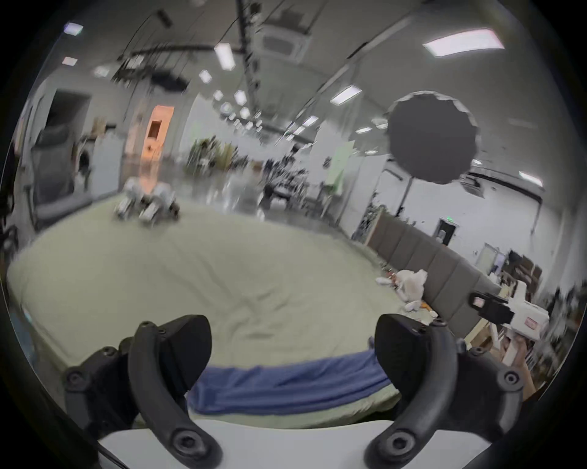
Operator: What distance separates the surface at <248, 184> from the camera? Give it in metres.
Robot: 5.562
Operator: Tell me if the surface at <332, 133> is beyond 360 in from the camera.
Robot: No
